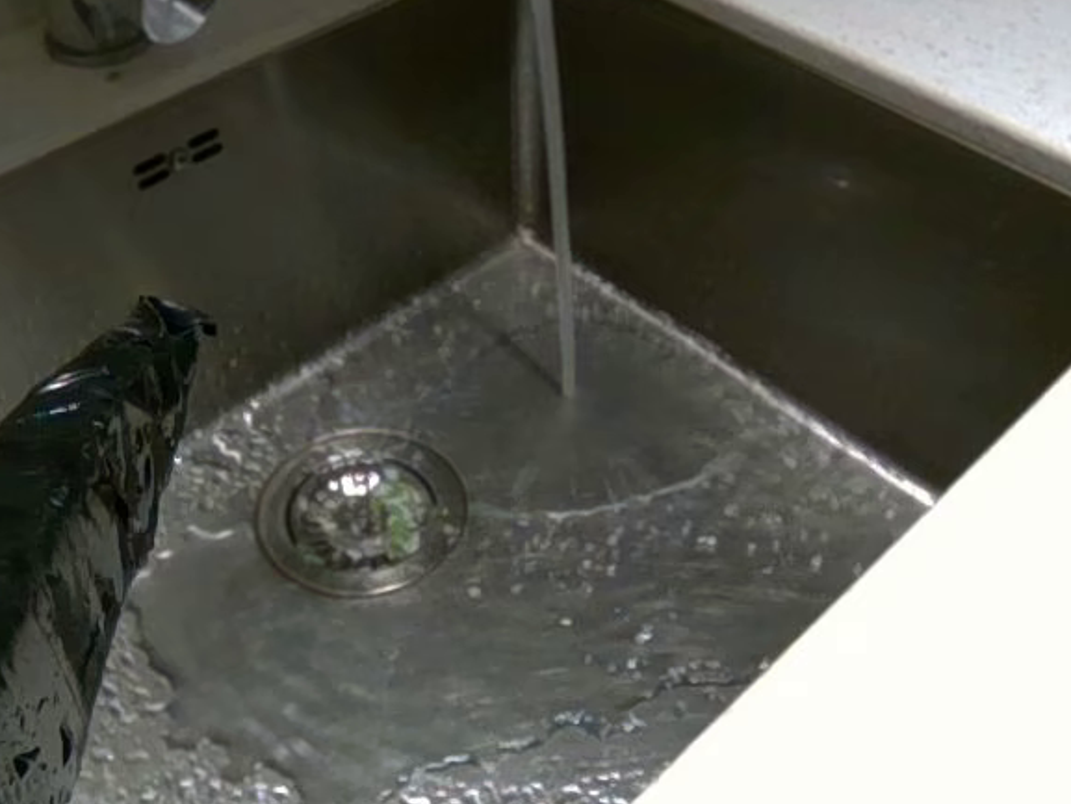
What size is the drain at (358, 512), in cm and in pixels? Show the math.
True size ≈ 11.9 cm
Opposite edges: (257, 512), (466, 512)
Size in the image = 466 − 257 = 209 px
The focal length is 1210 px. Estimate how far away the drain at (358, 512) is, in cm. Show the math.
Distance = focal length × true size ÷ size in the image = 1210 × 11.9 ÷ 209 = 68.9 cm
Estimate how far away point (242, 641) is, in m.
0.635
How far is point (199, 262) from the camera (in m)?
0.636
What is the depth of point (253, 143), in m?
0.619
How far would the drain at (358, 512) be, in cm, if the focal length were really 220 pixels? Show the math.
Distance = focal length × true size ÷ size in the image = 220 × 11.9 ÷ 209 = 12.5 cm
